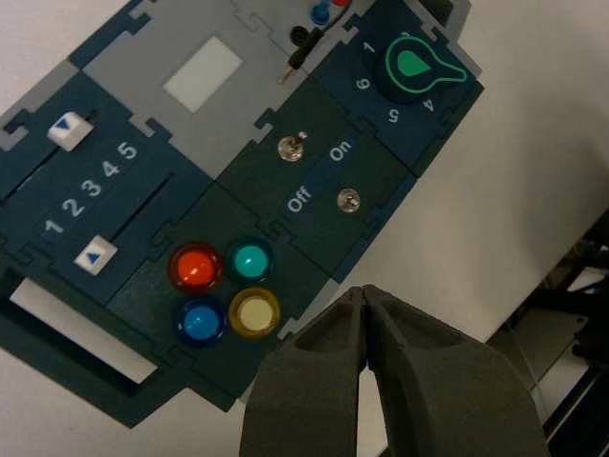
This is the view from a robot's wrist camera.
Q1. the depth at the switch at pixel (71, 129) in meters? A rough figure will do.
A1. 0.23 m

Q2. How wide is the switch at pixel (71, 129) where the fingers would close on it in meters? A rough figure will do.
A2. 0.02 m

